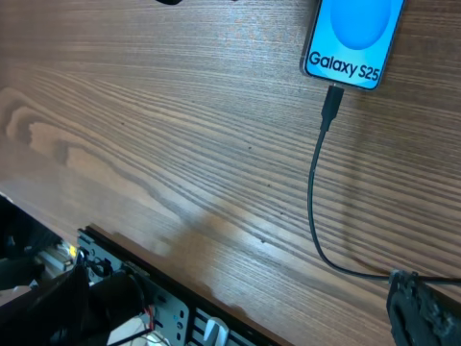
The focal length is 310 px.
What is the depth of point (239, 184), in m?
0.335
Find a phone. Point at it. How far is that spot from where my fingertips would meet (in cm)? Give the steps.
Where the fingertips would meet: pixel (238, 286), depth ≈ 9.5 cm
Phone: pixel (350, 39), depth ≈ 24.3 cm
Forward = object depth - fingertip depth = 24.3 - 9.5 = 14.8 cm
Right of the fingertips ≈ 8.7 cm
Down from the fingertips ≈ -13.8 cm
Total distance = √(forward² + right² + down²) = √(14.8² + 8.7² + (-13.8)²) = 22.0 cm
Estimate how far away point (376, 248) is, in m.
0.269
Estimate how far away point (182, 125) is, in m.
0.366
